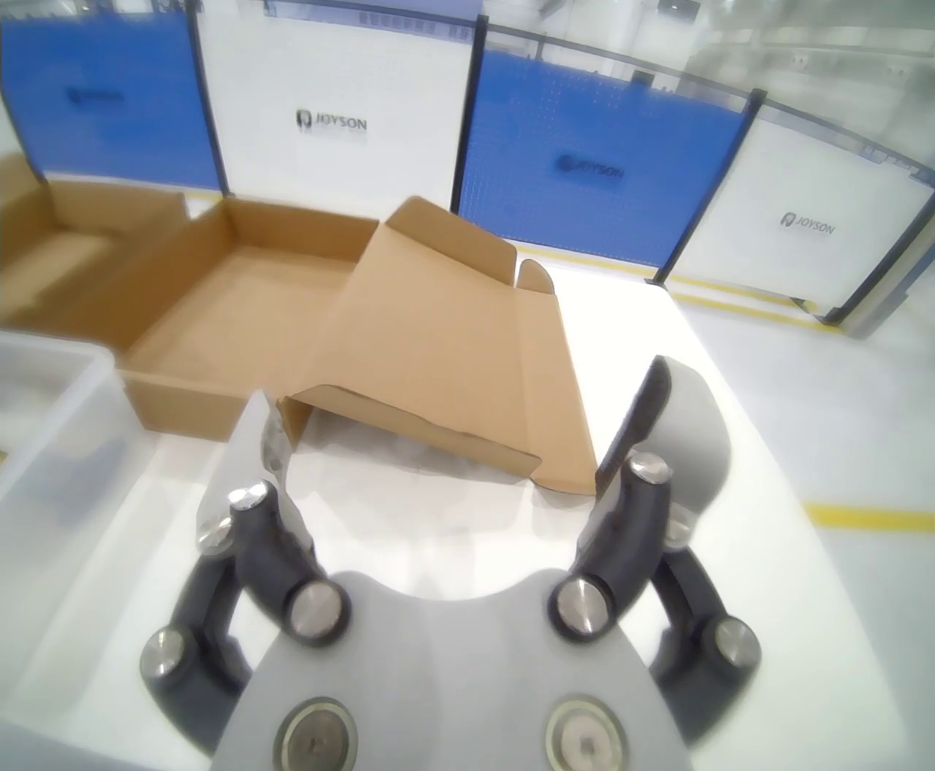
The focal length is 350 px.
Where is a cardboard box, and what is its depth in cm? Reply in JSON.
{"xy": [404, 325], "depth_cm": 34.7}
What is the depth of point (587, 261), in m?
2.452
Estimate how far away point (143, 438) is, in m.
0.257
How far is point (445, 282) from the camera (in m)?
0.435
